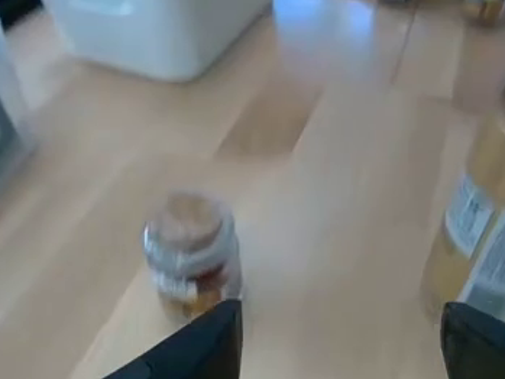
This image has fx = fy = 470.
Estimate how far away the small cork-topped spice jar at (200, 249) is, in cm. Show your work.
True size ≈ 3.7 cm
Endpoints: (149, 266), (236, 239)
Size in pixels = √((236 - 149)² + (266 - 239)²) = 91 px
Depth = focal length · true size / size in pixels = 470 · 3.7 / 91 = 19.1 cm
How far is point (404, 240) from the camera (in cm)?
26.0
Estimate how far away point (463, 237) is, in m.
0.184
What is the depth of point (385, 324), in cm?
22.7
